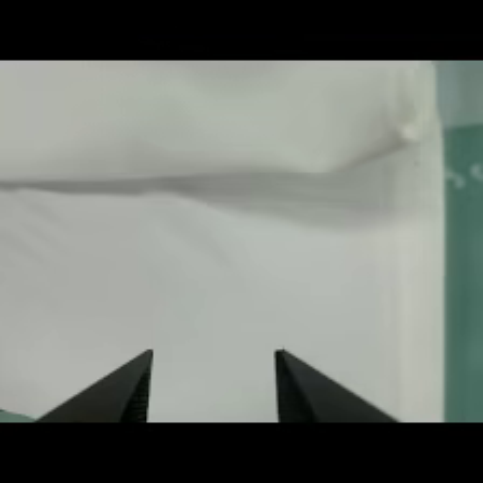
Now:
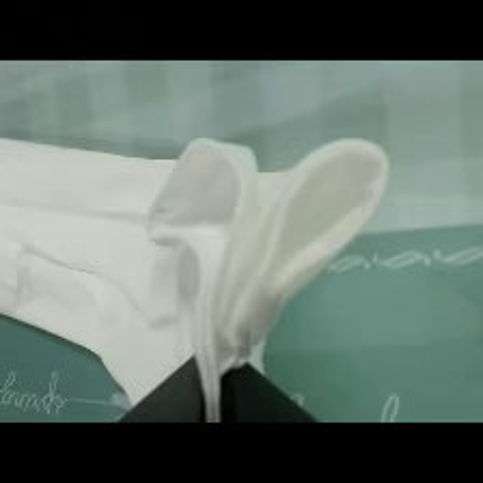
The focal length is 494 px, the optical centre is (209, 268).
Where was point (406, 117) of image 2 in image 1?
out of view
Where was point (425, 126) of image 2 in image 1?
out of view
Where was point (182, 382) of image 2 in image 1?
on the gripper
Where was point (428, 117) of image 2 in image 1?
out of view
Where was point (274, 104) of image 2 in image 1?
out of view
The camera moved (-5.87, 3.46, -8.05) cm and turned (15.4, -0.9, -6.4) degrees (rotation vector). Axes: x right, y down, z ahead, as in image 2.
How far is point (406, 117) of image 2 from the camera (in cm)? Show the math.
In image 1: out of view, so can't triangulate
Depth by eye ~ 29.3 cm
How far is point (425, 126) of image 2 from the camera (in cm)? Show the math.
In image 1: out of view, so can't triangulate
Depth by eye ~ 28.8 cm
